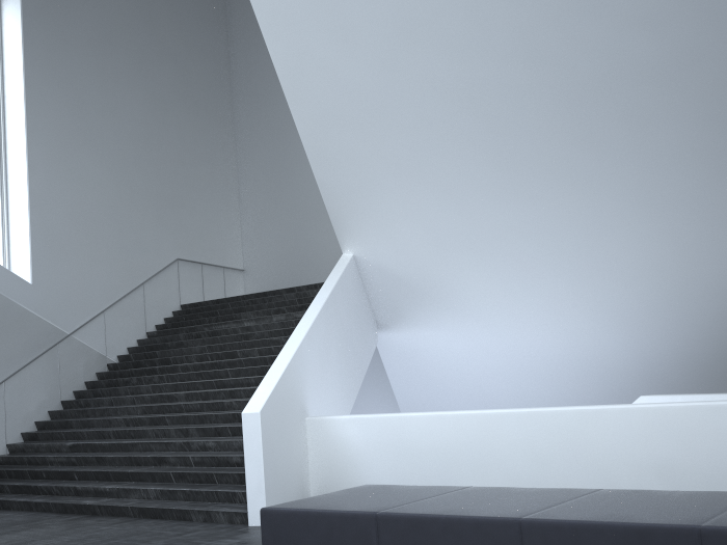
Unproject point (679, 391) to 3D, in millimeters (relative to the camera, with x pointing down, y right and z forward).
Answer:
(1850, 4879, 14578)

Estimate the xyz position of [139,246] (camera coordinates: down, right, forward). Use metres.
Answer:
(-0.58, -4.98, 20.22)

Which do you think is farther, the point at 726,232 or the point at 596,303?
the point at 596,303

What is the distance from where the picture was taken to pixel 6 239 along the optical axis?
16.9 m

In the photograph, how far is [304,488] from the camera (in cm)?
1175

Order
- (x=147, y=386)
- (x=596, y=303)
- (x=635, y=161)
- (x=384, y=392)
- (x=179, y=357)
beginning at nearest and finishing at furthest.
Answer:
(x=635, y=161) < (x=596, y=303) < (x=147, y=386) < (x=179, y=357) < (x=384, y=392)

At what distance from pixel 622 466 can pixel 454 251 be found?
561cm

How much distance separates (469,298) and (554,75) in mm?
5340

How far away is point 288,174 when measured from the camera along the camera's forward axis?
946 inches

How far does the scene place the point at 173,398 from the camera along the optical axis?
1528 centimetres

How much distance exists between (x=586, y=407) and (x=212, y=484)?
4.82 meters

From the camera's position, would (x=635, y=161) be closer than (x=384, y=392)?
Yes

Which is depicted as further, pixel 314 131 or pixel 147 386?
pixel 147 386

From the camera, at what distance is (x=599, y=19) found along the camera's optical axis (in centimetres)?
992

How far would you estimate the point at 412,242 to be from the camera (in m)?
14.9

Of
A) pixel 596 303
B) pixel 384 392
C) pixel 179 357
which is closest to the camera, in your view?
pixel 596 303

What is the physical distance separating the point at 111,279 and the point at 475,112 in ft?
33.0

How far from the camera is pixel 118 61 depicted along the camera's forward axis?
66.5ft

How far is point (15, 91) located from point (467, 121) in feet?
31.5

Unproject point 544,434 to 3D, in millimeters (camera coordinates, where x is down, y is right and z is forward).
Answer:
(1756, 1956, 10109)

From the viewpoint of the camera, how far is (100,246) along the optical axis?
1882 cm

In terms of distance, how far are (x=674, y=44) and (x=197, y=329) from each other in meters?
12.1

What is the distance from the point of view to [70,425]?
15789 mm
